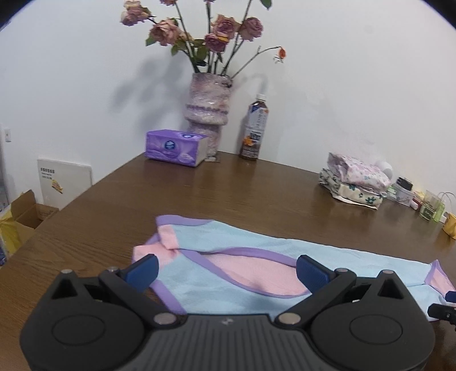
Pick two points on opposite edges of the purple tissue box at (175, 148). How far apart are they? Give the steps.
Physical size ≈ 7.9 cm
Opposite edges: (173, 163), (178, 130)
Size in pixels = √((178 − 173)² + (163 − 130)²) = 33 px
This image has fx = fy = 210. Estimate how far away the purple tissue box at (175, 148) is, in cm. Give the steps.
Distance = focal length × physical size ÷ size in pixels = 210 × 7.9 ÷ 33 = 50.3 cm
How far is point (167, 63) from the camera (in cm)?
58.7
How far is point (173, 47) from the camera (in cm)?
40.6
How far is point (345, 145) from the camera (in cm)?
67.4
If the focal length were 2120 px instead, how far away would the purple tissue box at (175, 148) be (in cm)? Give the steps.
Distance = focal length × physical size ÷ size in pixels = 2120 × 7.9 ÷ 33 = 507.5 cm
